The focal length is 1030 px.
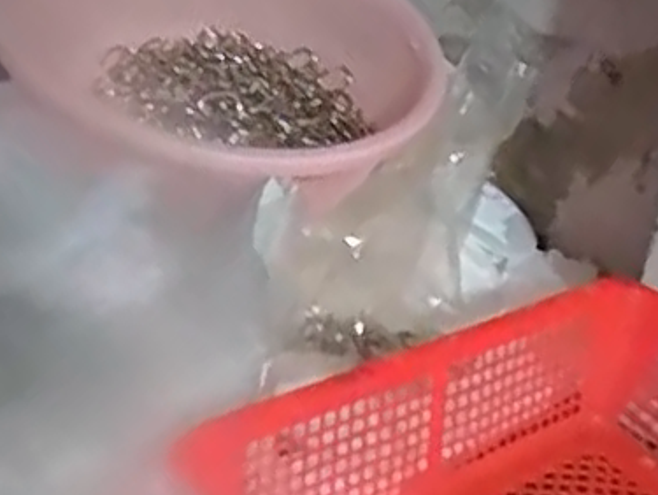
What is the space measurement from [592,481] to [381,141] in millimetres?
201

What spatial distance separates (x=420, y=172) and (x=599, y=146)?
138mm

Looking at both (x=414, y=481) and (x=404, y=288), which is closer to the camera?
(x=414, y=481)

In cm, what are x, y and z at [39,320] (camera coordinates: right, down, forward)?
(-13.5, 3.4, 47.5)

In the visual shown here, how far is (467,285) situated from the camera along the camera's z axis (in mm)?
631

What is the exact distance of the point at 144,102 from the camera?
2.205ft

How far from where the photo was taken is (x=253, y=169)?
500 mm

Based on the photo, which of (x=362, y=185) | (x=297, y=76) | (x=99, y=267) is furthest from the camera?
(x=297, y=76)

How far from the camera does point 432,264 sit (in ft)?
1.964

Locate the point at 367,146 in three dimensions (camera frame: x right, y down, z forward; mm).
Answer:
(21, -54, 552)

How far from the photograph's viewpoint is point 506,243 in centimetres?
68.8

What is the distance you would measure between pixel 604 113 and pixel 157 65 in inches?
11.82

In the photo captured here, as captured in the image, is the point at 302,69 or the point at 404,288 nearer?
the point at 404,288

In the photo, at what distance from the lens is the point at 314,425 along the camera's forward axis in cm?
43.6

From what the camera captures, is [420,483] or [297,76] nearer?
[420,483]

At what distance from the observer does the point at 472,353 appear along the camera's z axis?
19.25 inches

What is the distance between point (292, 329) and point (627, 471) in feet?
0.605

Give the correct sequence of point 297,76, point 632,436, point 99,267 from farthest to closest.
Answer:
point 297,76, point 632,436, point 99,267

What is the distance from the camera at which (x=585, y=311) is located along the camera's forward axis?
1.727ft

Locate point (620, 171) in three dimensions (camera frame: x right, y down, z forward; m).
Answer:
(0.185, -0.049, 0.670)

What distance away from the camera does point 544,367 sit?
0.526 m

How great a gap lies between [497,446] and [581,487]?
0.044 m
